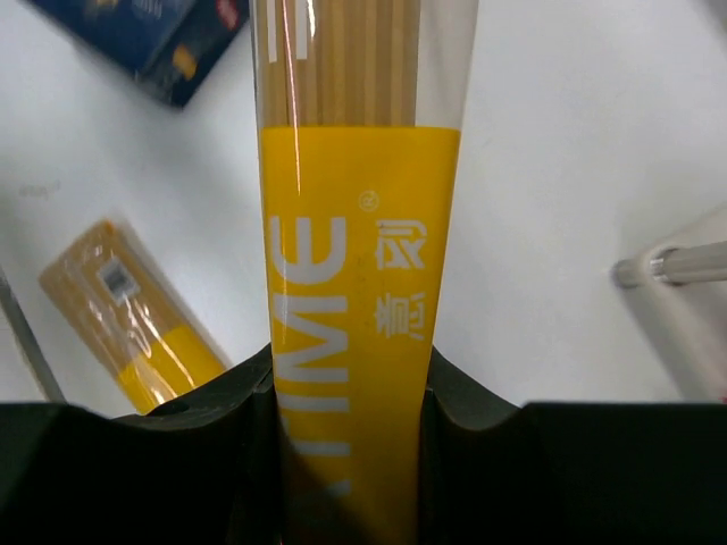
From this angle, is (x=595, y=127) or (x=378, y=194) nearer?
(x=378, y=194)

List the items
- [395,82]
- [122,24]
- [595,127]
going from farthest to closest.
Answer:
[595,127] → [122,24] → [395,82]

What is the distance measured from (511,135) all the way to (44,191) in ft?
1.506

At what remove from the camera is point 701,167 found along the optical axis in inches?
15.99

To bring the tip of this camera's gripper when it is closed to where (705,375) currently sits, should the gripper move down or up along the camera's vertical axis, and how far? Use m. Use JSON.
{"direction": "down", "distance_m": 0.060}

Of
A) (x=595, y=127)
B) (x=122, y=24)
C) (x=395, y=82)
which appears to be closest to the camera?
(x=395, y=82)

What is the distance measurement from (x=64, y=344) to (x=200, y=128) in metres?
0.246

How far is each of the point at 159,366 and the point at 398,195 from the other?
1.239ft

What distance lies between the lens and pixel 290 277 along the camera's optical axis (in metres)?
0.083

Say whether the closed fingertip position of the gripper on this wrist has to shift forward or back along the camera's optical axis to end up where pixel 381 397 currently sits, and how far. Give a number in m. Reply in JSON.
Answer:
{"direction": "back", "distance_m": 0.069}

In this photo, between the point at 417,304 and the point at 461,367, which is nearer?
the point at 417,304

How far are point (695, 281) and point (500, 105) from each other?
0.226m

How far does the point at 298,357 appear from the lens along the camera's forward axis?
84 mm

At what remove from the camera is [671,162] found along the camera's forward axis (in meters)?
0.408

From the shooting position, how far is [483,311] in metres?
0.405

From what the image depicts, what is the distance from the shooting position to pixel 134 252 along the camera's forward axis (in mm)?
426

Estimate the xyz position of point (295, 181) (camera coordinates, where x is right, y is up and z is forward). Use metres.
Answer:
(-0.014, 0.016, 0.080)

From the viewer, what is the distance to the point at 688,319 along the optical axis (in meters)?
0.331

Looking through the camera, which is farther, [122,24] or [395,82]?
[122,24]

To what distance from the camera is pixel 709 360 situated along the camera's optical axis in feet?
1.072

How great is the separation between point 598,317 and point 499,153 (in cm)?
17.4

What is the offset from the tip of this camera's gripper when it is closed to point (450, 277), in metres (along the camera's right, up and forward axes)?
(0.076, 0.011, 0.260)

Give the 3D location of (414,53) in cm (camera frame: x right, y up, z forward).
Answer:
(0.7, 3.8, 7.9)

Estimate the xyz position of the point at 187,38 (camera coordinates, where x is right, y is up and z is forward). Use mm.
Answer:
(-160, 199, 380)

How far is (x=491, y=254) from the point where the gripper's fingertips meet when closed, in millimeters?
285

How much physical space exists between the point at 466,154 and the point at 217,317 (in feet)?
0.914

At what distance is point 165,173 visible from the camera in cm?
43.1
